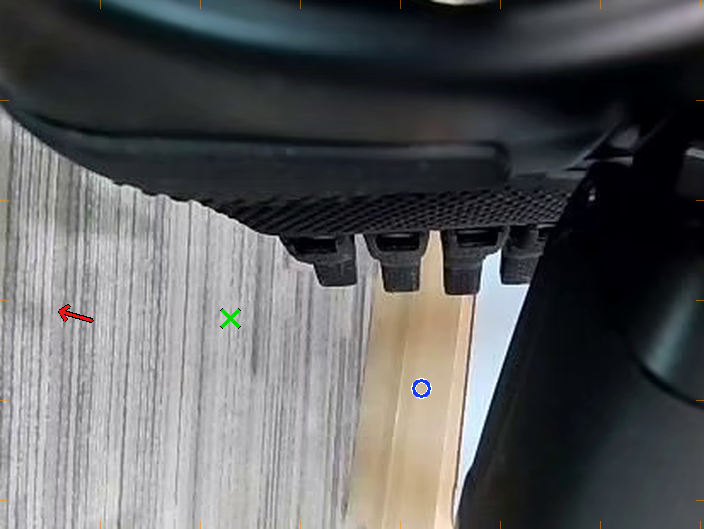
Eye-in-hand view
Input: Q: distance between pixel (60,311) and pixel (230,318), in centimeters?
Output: Best guess: 19.8 cm.
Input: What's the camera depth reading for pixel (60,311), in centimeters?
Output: Somewhere near 63.6 cm.
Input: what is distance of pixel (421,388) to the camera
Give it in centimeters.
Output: The depth is 76.2 cm.
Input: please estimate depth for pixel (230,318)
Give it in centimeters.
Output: Depth: 75.8 cm.
